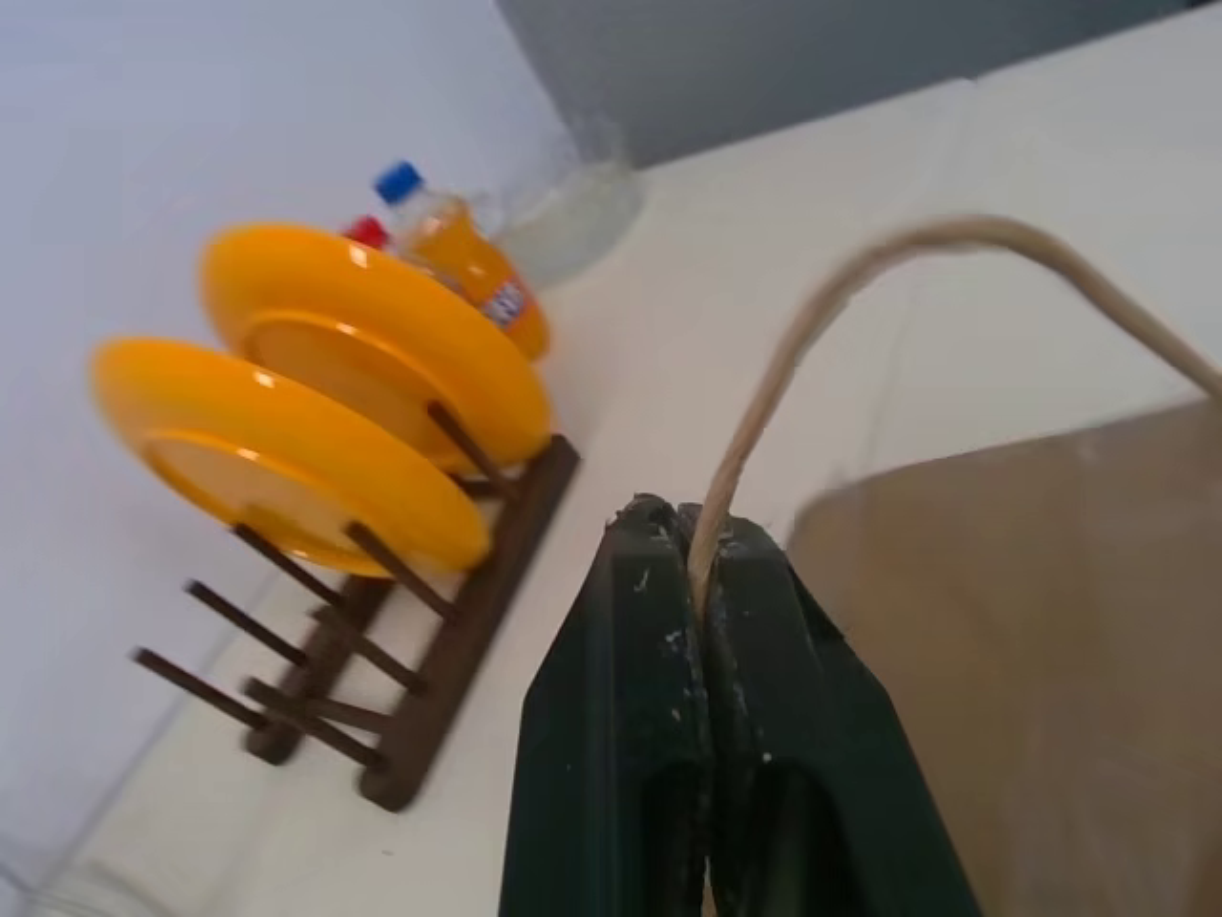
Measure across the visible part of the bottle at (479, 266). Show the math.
Actual span ~ 13.9 cm
Opposite edges: (377, 184), (545, 319)
Apparent span = sqrt((545 - 377)**2 + (319 - 184)**2) = 216 px
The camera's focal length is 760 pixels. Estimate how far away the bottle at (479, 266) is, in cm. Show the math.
Distance = focal length * actual span / apparent span = 760 * 13.9 / 216 = 48.9 cm
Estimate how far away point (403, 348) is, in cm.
33.1
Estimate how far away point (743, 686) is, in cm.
6.3
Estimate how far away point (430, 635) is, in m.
0.397
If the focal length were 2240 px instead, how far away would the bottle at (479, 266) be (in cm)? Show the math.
Distance = focal length * actual span / apparent span = 2240 * 13.9 / 216 = 144.1 cm
